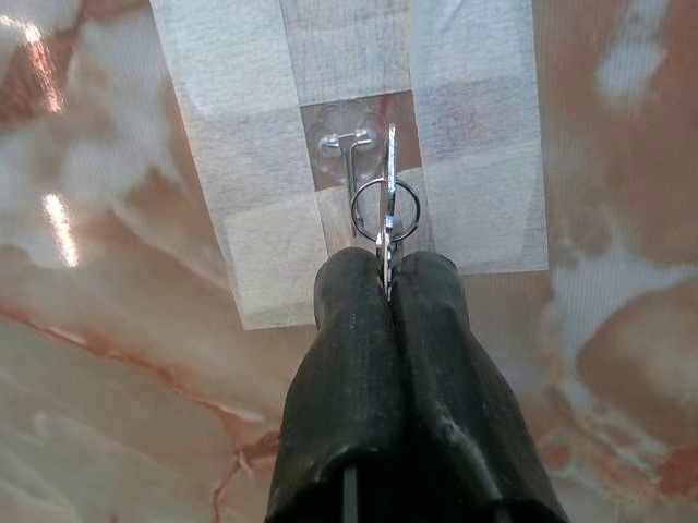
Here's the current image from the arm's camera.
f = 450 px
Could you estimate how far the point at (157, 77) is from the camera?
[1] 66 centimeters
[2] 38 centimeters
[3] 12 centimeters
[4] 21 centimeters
3

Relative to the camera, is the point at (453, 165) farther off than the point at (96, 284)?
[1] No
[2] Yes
1

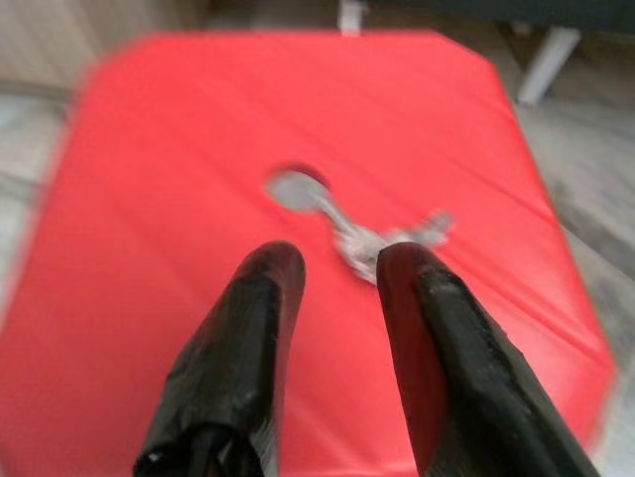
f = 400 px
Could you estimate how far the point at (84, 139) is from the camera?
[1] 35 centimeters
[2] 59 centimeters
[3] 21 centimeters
3

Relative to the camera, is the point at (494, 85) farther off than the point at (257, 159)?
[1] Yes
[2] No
1

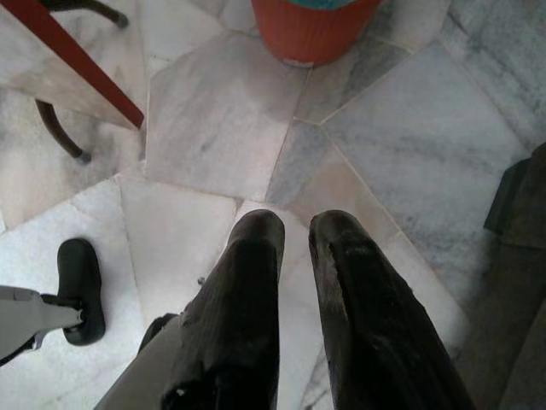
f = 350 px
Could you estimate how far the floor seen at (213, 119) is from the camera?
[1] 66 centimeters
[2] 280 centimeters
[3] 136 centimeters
1

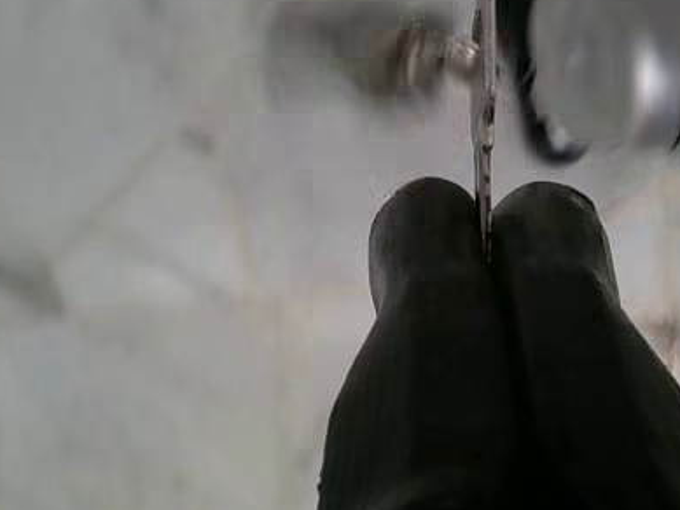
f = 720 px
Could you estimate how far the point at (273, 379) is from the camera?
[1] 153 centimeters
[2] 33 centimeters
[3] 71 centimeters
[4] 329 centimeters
3

